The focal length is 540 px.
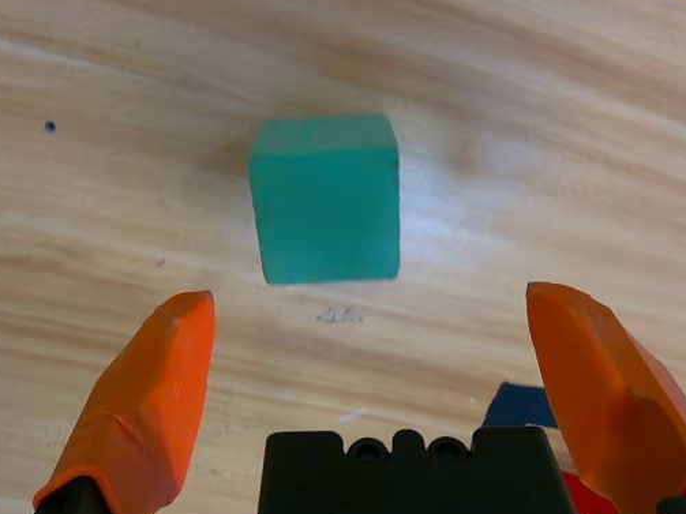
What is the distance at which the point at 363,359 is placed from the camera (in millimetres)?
223

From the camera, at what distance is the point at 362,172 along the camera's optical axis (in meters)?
0.144

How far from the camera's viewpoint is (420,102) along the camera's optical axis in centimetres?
17.6

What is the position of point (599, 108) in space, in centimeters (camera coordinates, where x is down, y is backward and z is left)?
(-4.9, -17.8, -8.4)

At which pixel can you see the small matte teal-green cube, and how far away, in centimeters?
(325,198), 14.8 centimeters

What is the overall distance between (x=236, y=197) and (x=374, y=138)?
0.062m

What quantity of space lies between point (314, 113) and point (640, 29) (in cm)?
10.4

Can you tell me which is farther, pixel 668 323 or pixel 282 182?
pixel 668 323

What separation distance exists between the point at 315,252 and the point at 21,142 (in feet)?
0.361

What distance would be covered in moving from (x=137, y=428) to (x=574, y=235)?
0.544 ft

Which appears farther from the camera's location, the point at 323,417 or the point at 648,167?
the point at 323,417

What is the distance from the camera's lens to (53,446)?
24.3 centimetres

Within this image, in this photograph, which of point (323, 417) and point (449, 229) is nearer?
point (449, 229)

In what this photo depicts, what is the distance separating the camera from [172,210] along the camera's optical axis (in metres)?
0.192

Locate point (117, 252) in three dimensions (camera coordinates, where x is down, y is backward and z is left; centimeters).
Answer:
(-0.1, -19.9, 8.4)

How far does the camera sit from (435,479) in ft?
0.236

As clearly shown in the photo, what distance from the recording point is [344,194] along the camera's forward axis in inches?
5.79

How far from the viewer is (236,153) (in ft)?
0.600
